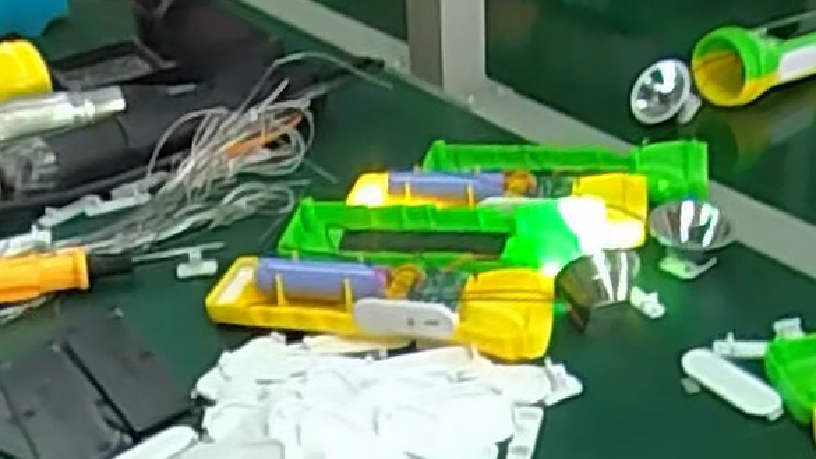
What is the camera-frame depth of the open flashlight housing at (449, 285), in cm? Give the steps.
Edge pixels: (205, 307), (640, 234)
Actual size parallel to the image plane ≈ 21.6 cm
Size in pixels = √((640 - 205)² + (307 - 234)²) = 441 px
Focal length ≈ 1110 px
Depth = focal length × actual size / size in pixels = 1110 × 21.6 / 441 = 54.4 cm
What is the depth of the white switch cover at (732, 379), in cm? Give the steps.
Edge pixels: (682, 354), (782, 414)
Actual size parallel to the image plane ≈ 5.1 cm
Size in pixels = √((782 - 682)² + (414 - 354)²) = 117 px
Depth = focal length × actual size / size in pixels = 1110 × 5.1 / 117 = 48.4 cm
